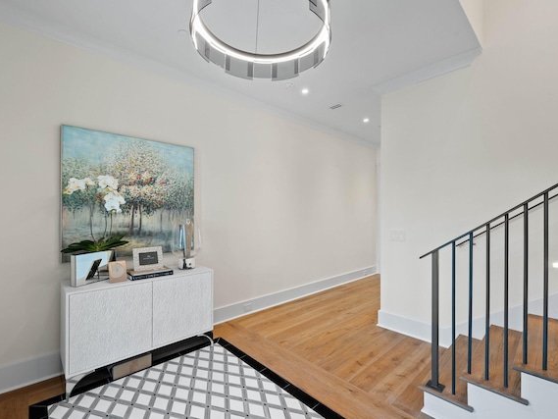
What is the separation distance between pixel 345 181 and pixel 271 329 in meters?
2.94

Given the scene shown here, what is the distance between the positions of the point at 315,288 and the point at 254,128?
8.53ft

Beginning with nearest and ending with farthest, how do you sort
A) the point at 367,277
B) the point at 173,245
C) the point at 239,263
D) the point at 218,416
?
the point at 218,416, the point at 173,245, the point at 239,263, the point at 367,277

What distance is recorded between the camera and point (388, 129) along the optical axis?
10.4 feet

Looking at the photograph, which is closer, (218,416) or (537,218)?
(218,416)

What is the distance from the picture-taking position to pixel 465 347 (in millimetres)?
2309

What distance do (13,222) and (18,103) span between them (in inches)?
34.3

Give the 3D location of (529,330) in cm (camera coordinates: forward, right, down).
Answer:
(210, 185, 89)

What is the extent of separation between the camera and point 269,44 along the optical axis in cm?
241

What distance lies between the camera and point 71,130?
2267mm

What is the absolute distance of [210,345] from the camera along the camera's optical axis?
2725mm

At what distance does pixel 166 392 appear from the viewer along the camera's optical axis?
2028mm

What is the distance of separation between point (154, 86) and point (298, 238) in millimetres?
2675

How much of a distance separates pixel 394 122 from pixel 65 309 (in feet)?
11.3

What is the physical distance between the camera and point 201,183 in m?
3.11

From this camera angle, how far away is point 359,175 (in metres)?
5.36

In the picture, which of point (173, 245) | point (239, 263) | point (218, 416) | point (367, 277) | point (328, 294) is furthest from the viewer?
point (367, 277)

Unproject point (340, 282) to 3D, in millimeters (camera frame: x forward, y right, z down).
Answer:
(4943, 1077, 1266)

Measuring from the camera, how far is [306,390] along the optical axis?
6.79 feet

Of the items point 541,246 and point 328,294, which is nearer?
point 541,246

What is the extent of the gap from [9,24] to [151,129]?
1.15 m

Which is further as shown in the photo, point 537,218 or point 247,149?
point 247,149

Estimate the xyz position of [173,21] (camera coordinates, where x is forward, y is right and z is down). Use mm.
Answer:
(2190, -818, -1455)
